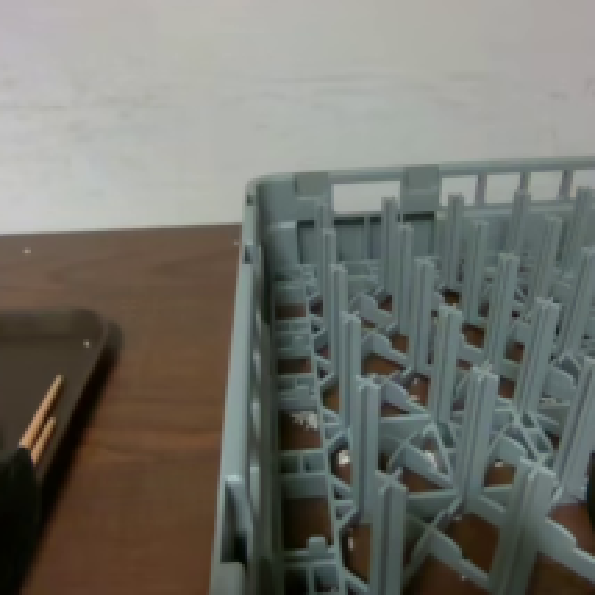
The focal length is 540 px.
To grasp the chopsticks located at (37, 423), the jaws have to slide left.
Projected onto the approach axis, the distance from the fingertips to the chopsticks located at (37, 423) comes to 19.9 centimeters.
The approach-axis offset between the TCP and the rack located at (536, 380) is 18.5 centimeters.
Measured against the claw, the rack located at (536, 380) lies right.
